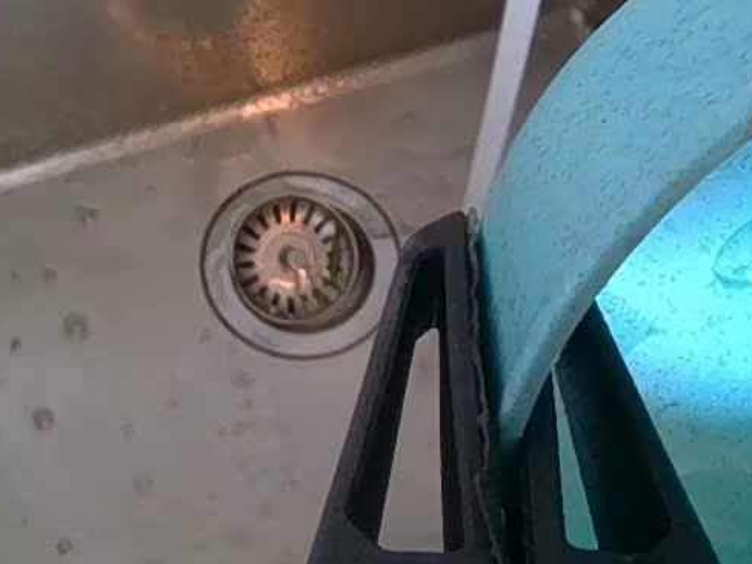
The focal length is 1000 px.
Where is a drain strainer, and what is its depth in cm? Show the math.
Location: (299, 246)
Endpoints: (268, 351), (324, 177)
Size in the image = √((324 - 268)² + (351 - 177)²) = 183 px
Physical size ≈ 11.0 cm
Distance = focal length × physical size / size in the image = 1000 × 11.0 / 183 = 60.1 cm
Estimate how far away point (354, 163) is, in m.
0.599
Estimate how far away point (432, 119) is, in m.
0.618
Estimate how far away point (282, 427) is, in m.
0.546
